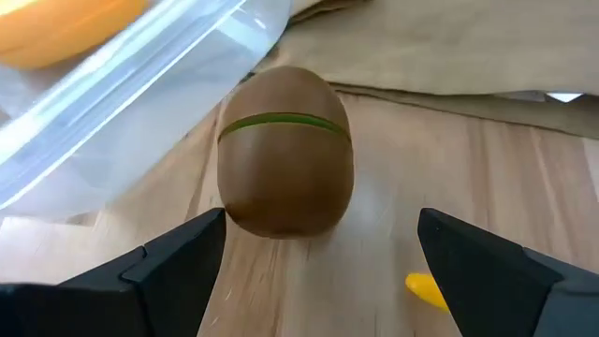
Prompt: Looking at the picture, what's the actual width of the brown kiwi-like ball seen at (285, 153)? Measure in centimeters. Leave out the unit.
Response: 4.8

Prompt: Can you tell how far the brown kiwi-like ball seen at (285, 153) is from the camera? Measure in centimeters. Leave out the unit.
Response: 9.7

